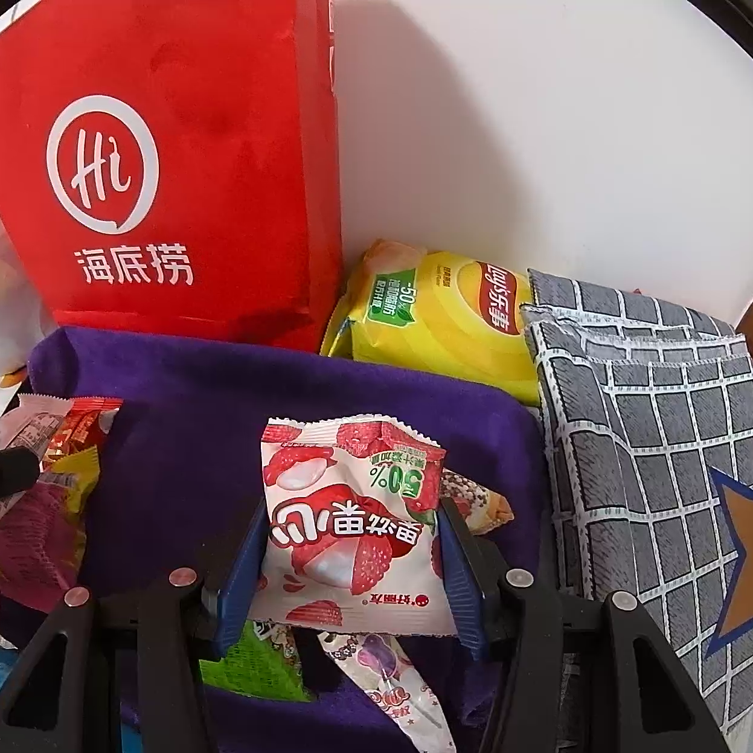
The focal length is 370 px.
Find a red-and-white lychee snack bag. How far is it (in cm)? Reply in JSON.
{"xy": [351, 486], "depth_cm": 10.3}
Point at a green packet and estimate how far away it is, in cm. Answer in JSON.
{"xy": [261, 666], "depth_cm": 11.0}
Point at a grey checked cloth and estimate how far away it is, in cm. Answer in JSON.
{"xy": [653, 394], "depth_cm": 19.0}
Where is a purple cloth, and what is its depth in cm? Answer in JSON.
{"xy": [180, 453], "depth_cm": 20.1}
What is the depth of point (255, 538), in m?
0.091
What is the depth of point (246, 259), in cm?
16.6
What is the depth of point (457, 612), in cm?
8.0
